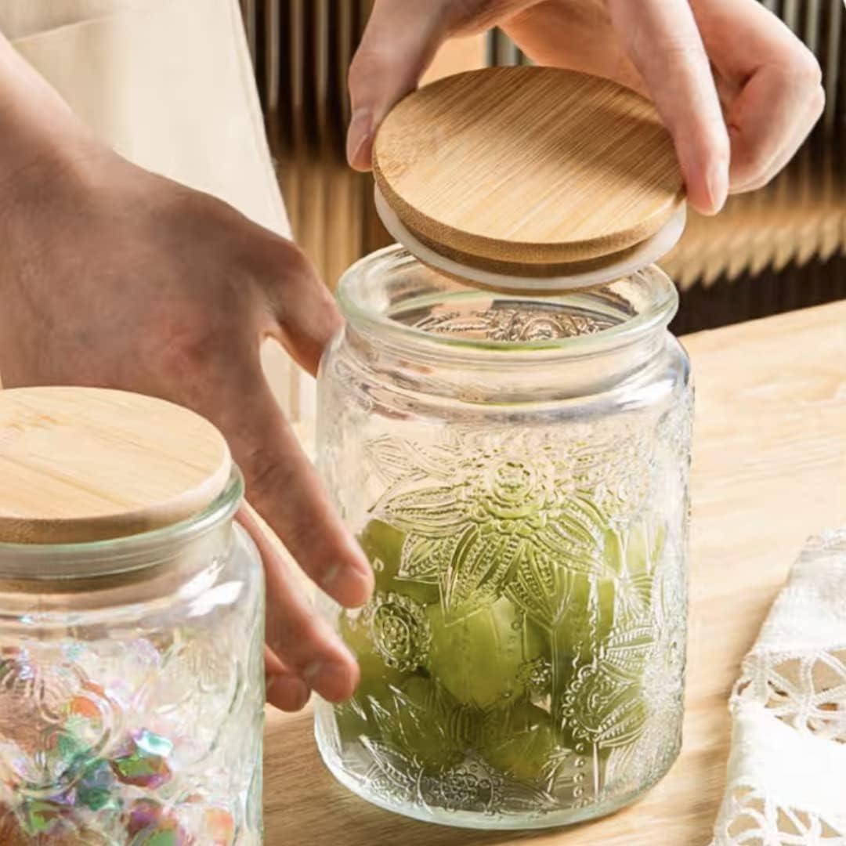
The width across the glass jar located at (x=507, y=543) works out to 3.4 inches.
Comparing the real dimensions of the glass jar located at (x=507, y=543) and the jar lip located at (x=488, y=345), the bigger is the glass jar.
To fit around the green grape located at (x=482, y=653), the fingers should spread 1.0 inches.
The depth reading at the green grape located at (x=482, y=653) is 28.2 inches.
